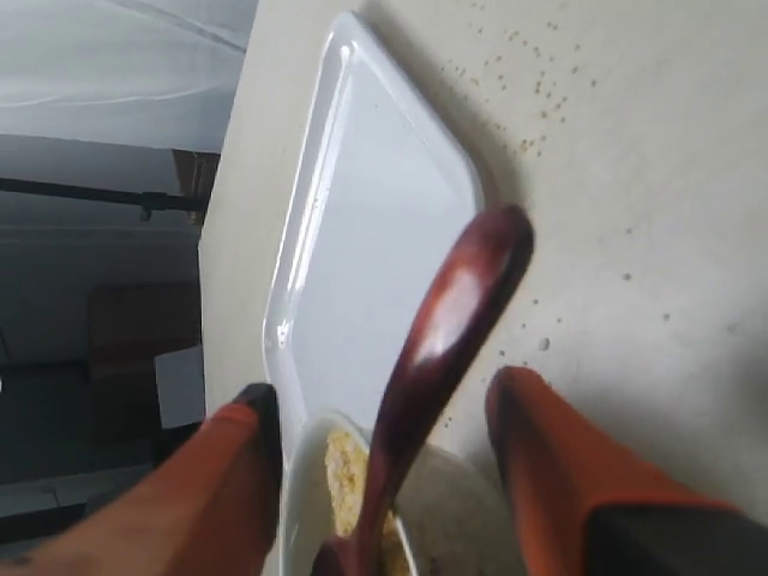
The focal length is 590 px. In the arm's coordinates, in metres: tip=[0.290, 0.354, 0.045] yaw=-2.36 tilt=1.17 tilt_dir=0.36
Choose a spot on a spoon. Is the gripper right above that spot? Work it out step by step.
Spoon: at (473, 287)
Spot straight below the gripper: (615, 407)
Gap right in the image ≈ 0.036 m (as if seen from straight overhead; perspective puts the point's pixel left of the landing spot)
Gap up in the image ≈ 0.029 m
Image right, in the arm's axes = (cos(yaw), sin(yaw)) = (cos(-2.36), sin(-2.36)) = (-0.710, -0.704)
Image up, in the arm's axes = (-sin(yaw), cos(yaw)) = (0.704, -0.710)
Move = gap right * image right + gap up * image up = 0.036 * (-0.710, -0.704) + 0.029 * (0.704, -0.710) = (-0.005, -0.046) m
Goal = tip + move = (0.290, 0.354) + (-0.005, -0.046) = (0.285, 0.308) m
Length of the move = sqrt((-0.005)^2 + (-0.046)^2) = 0.046 m
Lined up (within 0.02 m)? 0.046 >= 0.02, so no
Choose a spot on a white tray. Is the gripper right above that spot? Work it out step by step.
White tray: at (385, 197)
Spot straight below the gripper: (615, 407)
Gap right in the image ≈ -0.135 m
Gap up in the image ≈ 0.069 m
Image right, in the arm's axes = (cos(yaw), sin(yaw)) = (cos(-2.36), sin(-2.36)) = (-0.710, -0.704)
Image up, in the arm's axes = (-sin(yaw), cos(yaw)) = (0.704, -0.710)
Move = gap right * image right + gap up * image up = -0.135 * (-0.710, -0.704) + 0.069 * (0.704, -0.710) = (0.144, 0.046) m
Goal = tip + move = (0.290, 0.354) + (0.144, 0.046) = (0.434, 0.400) m
Length of the move = sqrt(0.144^2 + 0.046^2) = 0.151 m
Lined up (within 0.02 m)? 0.151 >= 0.02, so no
